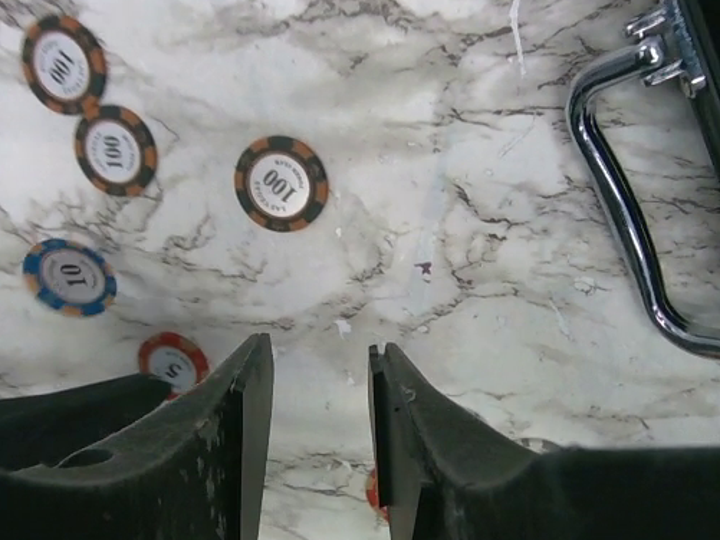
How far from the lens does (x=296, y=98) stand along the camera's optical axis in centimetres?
22.1

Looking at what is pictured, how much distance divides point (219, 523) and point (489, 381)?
174 mm

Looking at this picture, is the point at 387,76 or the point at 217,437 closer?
the point at 217,437

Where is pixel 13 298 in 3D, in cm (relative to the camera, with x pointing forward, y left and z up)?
(29.1, 18.3, -1.5)

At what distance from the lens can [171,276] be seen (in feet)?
0.86

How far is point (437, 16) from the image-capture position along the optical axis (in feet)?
0.65

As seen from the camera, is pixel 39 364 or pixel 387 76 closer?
pixel 387 76

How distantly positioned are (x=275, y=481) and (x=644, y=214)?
217 mm

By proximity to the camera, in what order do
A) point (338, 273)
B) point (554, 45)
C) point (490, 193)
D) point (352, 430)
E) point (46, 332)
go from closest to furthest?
point (554, 45) < point (490, 193) < point (338, 273) < point (352, 430) < point (46, 332)

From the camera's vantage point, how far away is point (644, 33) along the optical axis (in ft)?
0.53

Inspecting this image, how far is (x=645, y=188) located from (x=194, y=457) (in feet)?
0.61

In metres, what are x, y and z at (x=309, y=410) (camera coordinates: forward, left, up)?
(0.272, 0.025, -0.068)

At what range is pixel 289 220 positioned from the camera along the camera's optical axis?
23.6 cm

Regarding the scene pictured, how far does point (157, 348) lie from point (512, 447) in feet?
0.77

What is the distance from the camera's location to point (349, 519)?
29.2cm

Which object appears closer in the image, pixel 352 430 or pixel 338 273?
pixel 338 273

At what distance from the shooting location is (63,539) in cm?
4.8

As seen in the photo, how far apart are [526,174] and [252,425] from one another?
14.3cm

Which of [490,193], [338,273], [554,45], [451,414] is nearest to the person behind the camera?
[451,414]

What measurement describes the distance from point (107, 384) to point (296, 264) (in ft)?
0.30

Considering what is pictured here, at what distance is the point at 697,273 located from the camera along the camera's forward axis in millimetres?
209

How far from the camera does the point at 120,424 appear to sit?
217 mm

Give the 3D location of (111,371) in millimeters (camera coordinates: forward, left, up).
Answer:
(294, 132, -54)
